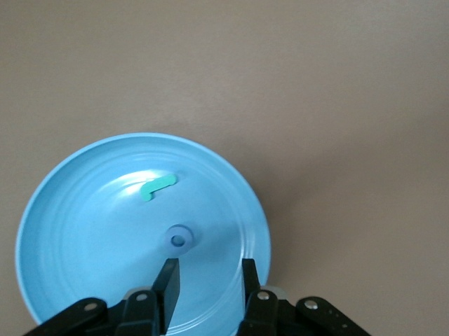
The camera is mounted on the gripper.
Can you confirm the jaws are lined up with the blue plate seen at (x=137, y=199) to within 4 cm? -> Nope
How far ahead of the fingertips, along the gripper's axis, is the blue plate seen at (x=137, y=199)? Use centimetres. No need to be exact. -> Estimated 7 cm.
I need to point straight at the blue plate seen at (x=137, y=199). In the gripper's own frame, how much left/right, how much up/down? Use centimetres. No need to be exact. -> The gripper should go 6 cm to the left and 3 cm up.
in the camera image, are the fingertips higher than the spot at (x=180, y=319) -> Yep.
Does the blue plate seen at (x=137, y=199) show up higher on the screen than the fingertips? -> Yep.
